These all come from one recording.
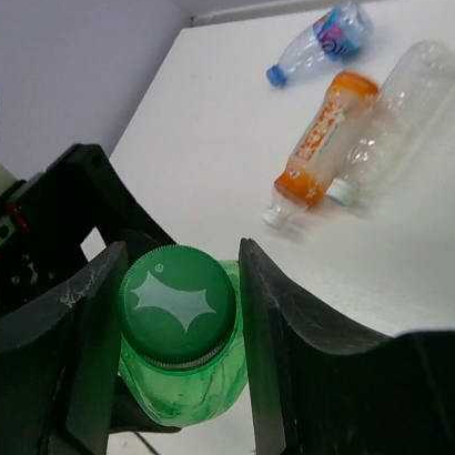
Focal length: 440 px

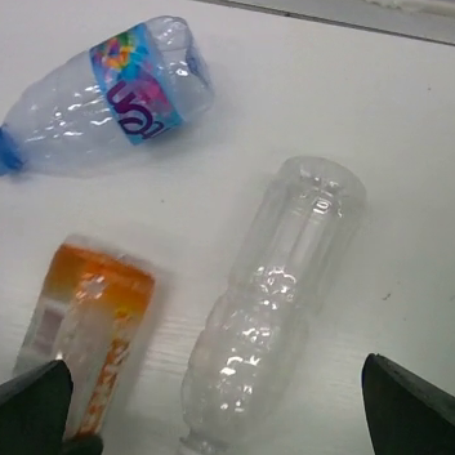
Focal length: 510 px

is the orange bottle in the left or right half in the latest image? Left.
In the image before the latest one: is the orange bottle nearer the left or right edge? Right.
